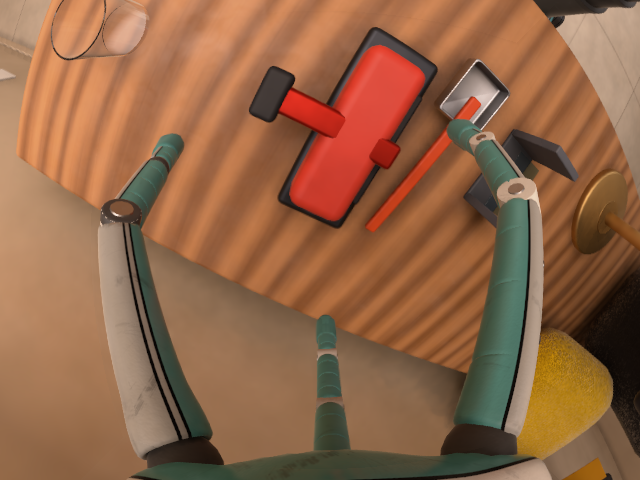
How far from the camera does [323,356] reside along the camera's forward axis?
0.589 feet

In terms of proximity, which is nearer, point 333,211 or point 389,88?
point 389,88

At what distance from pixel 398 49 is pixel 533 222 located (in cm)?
23.9

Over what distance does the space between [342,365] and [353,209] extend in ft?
1.009

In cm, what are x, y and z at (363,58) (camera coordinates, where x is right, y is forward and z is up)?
(3.5, 20.0, 14.5)

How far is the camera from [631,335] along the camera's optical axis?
32.0cm

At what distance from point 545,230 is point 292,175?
1.232ft

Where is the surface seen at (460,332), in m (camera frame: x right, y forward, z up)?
(0.242, 0.446, -0.159)

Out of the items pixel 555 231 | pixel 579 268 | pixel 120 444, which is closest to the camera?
pixel 120 444

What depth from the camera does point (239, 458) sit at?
0.265m

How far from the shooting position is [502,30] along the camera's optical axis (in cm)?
21.8

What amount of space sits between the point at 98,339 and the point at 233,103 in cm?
32.0

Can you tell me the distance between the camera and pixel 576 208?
328 millimetres

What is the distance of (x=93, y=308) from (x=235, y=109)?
1.016 ft

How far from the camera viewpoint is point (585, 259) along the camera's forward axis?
15.02 inches

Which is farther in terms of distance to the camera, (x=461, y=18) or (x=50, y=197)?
(x=50, y=197)

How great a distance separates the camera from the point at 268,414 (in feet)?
1.108

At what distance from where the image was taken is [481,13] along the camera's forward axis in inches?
8.31

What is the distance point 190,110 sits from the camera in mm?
264

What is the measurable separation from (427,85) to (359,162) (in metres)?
0.114

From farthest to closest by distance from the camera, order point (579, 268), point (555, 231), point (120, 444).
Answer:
point (579, 268)
point (555, 231)
point (120, 444)

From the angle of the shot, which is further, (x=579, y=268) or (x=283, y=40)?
(x=579, y=268)

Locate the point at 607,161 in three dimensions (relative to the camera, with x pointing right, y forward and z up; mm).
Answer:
(454, 288, 124)
